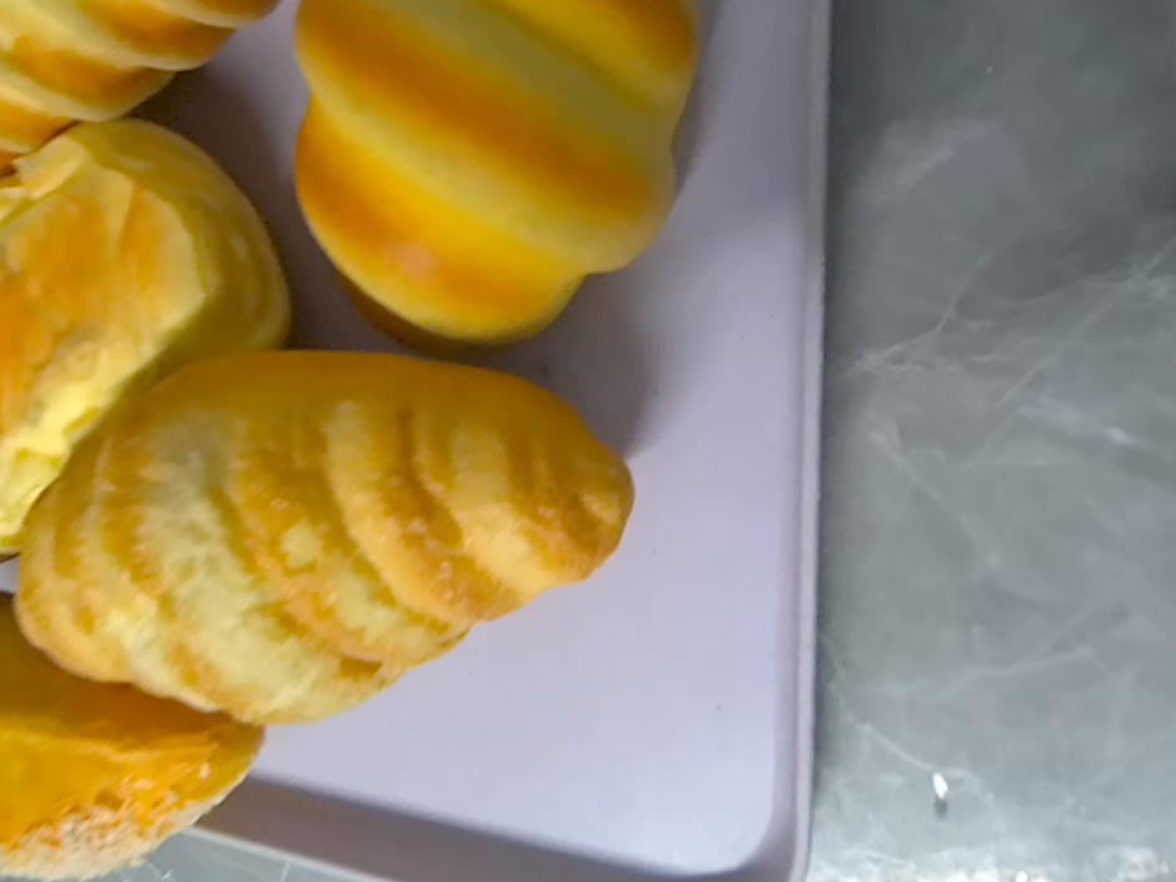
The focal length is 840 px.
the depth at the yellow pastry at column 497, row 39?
12.4 centimeters.
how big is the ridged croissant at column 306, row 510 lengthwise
11.2 centimeters.
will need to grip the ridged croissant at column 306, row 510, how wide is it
6.3 centimeters.
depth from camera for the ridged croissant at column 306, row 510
13.8 centimeters.
